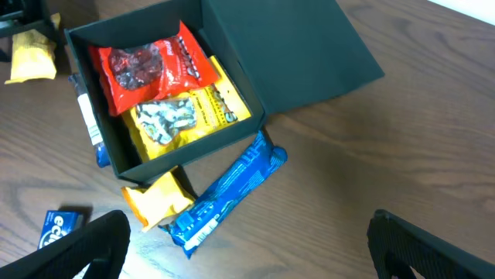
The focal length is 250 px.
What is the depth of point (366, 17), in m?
0.444
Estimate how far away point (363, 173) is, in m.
0.370
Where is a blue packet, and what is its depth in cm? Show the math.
Pixel: (264, 157)
Endpoints: (175, 243), (273, 146)
Size in pixels = sqrt((273 - 175)**2 + (243 - 146)**2) = 138 px
Physical size ~ 17.0 cm
Depth = focal length * physical size / size in pixels = 250 * 17.0 / 138 = 30.8 cm
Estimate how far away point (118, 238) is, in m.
0.091
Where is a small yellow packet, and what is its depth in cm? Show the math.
Pixel: (158, 201)
Endpoints: (132, 210), (179, 184)
Size in pixels = sqrt((179 - 132)**2 + (210 - 184)**2) = 54 px
Physical size ~ 6.6 cm
Depth = focal length * physical size / size in pixels = 250 * 6.6 / 54 = 30.6 cm
